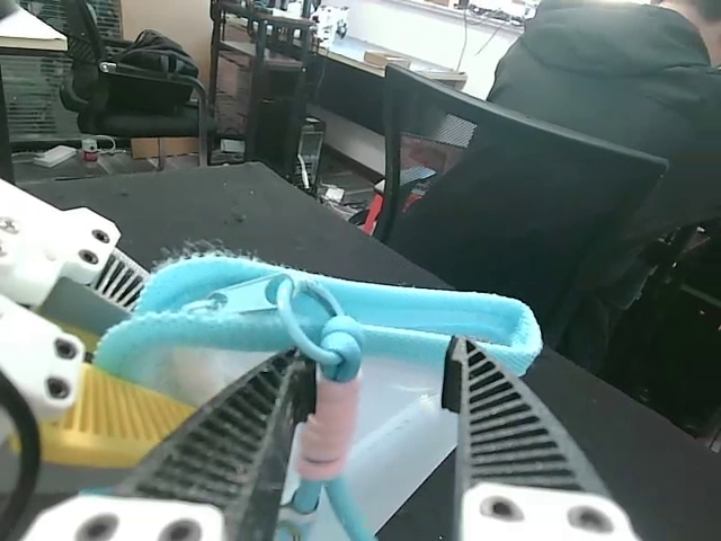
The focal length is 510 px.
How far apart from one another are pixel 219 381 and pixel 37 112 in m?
2.505

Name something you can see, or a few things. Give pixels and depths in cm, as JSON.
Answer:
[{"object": "pink bead", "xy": [329, 423], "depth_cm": 13.7}]

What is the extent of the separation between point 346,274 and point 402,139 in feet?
1.298

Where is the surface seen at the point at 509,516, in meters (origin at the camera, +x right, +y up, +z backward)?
(0.022, -0.039, -0.080)

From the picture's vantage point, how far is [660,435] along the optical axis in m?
0.417

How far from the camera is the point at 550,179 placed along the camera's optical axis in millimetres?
712

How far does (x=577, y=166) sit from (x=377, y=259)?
1.004ft

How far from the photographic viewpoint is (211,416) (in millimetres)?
93

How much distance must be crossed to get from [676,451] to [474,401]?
391mm

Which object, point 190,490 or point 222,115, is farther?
point 222,115

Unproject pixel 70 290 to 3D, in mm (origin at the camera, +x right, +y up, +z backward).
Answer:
(-87, -6, -148)

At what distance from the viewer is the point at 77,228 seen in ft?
0.483

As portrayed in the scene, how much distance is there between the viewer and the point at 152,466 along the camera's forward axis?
82mm

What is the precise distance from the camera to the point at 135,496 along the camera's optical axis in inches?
3.01

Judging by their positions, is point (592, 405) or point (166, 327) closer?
point (166, 327)

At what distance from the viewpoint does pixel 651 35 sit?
2.410 feet

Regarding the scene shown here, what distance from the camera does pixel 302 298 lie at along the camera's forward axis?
0.457ft
